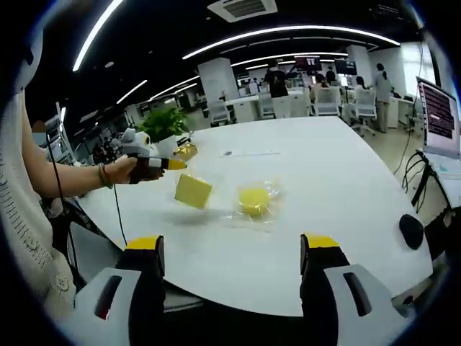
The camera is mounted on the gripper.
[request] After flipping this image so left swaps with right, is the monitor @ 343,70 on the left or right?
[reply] left
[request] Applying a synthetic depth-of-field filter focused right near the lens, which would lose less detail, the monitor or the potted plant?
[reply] the potted plant
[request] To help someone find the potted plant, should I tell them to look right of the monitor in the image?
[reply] no
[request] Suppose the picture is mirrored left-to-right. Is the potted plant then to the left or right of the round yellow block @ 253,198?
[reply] right
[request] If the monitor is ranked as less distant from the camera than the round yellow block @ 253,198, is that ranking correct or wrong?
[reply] wrong
